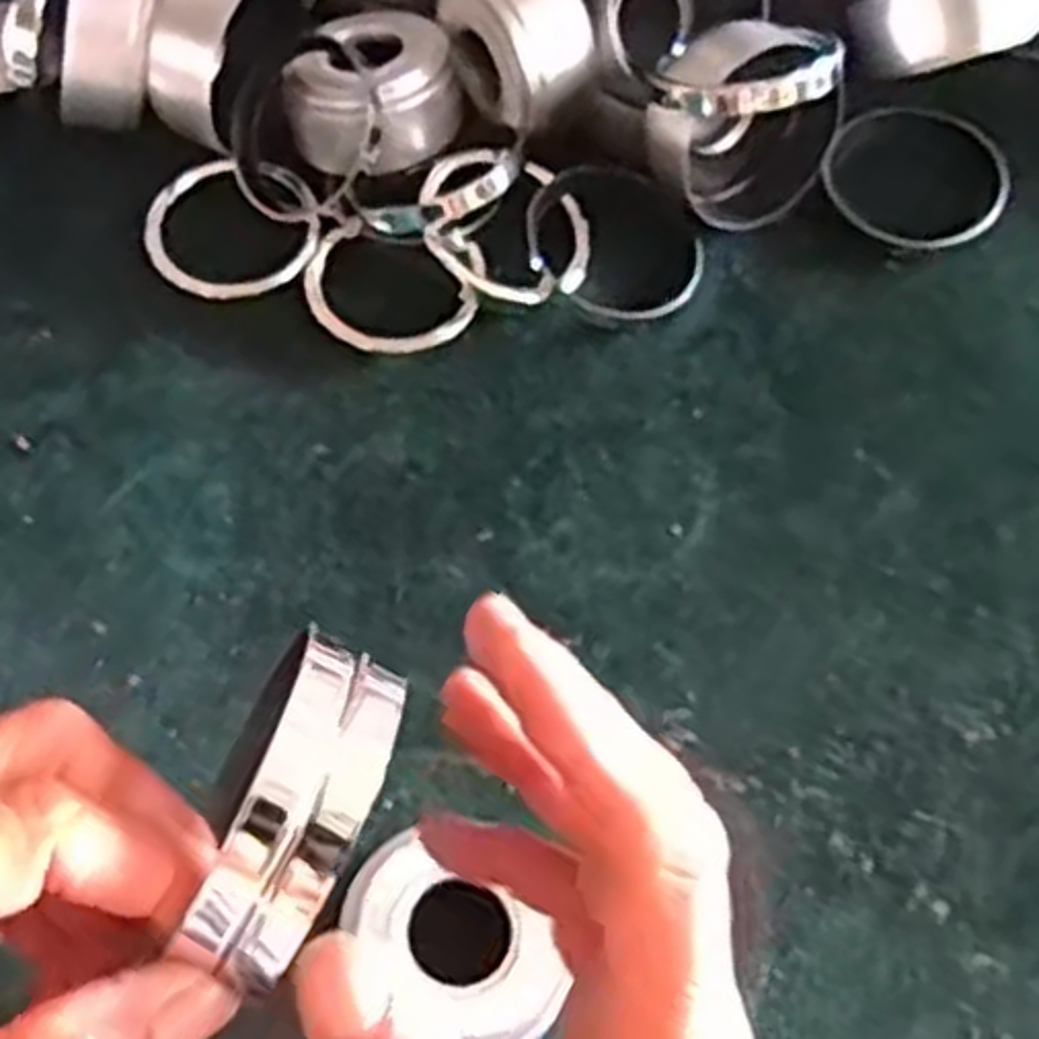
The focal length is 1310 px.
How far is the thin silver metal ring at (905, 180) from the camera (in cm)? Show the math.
Edges: (820, 180), (1012, 180)
Actual size ≈ 7.3 cm
Size in pixels = 1012 − 820 = 192 px
Depth = focal length × actual size ÷ size in pixels = 1310 × 7.3 ÷ 192 = 49.8 cm
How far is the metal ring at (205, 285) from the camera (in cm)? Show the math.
Edges: (141, 230), (320, 230)
Actual size ≈ 6.9 cm
Size in pixels = 320 − 141 = 179 px
Depth = focal length × actual size ÷ size in pixels = 1310 × 6.9 ÷ 179 = 50.5 cm
